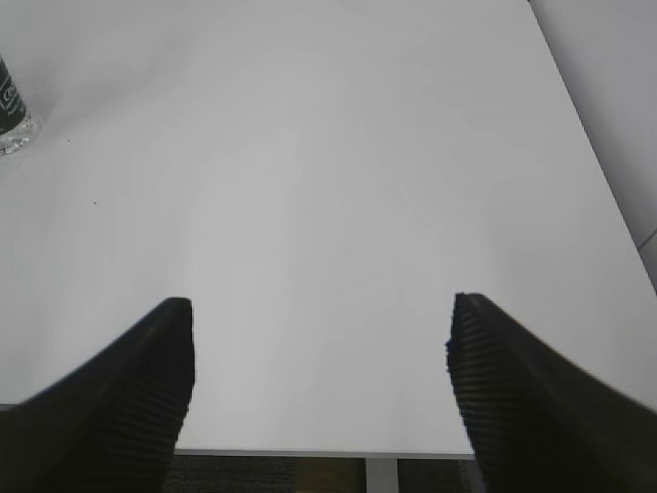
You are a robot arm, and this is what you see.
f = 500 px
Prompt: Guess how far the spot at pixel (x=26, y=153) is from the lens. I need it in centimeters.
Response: 44.0 cm

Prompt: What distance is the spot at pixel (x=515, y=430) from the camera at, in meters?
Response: 0.087 m

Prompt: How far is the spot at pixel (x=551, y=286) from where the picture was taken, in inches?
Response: 16.2 in

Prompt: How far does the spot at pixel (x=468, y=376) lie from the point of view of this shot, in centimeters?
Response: 10.9 cm

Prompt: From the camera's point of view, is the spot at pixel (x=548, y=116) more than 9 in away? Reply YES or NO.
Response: YES

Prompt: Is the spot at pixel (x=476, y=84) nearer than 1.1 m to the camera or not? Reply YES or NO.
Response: YES

